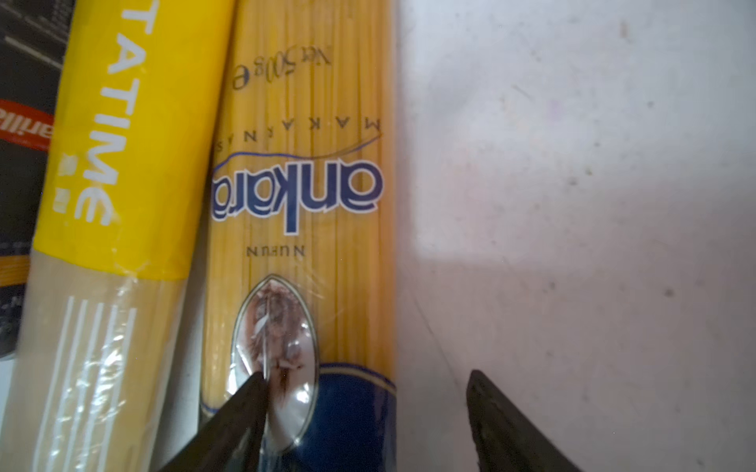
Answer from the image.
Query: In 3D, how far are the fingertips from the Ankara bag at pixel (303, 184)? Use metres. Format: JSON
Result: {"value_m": 0.072}
